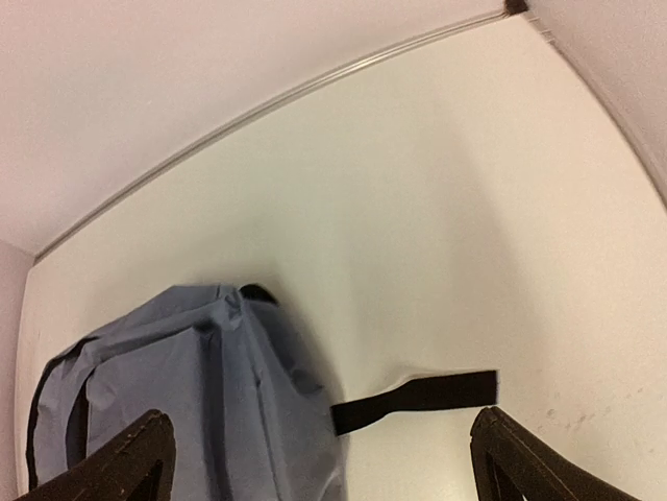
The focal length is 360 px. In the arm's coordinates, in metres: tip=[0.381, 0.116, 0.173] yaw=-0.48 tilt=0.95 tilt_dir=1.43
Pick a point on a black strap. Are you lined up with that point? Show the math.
Black strap: at (417, 395)
Where the gripper would land if lowered vertically: (429, 407)
Offset right in the picture: about -0.010 m
Offset up in the picture: about 0.010 m
Picture right, in the arm's axes = (cos(yaw), sin(yaw)) = (cos(-0.48), sin(-0.48)) = (0.887, -0.462)
Picture up, in the arm's axes = (-sin(yaw), cos(yaw)) = (0.462, 0.887)
Move = offset right * picture right + offset up * picture up = -0.010 * (0.887, -0.462) + 0.010 * (0.462, 0.887) = (-0.004, 0.013) m
Goal = tip + move = (0.381, 0.116) + (-0.004, 0.013) = (0.377, 0.129) m
Length of the move = sqrt((-0.004)^2 + 0.013^2) = 0.014 m
Lined up (within 0.02 m)? 0.014 < 0.02, so yes
